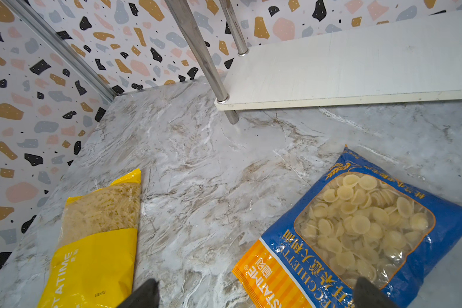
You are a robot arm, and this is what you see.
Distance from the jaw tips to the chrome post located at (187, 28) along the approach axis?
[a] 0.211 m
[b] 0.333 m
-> [b]
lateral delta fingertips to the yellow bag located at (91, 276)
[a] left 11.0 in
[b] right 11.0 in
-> [a]
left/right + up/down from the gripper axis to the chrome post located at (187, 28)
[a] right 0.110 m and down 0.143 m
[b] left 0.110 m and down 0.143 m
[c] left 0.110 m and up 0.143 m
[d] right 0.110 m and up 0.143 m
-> [c]
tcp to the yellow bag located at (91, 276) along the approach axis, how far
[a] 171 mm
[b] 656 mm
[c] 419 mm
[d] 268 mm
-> [a]
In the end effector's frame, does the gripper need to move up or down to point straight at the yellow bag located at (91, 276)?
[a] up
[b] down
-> [b]
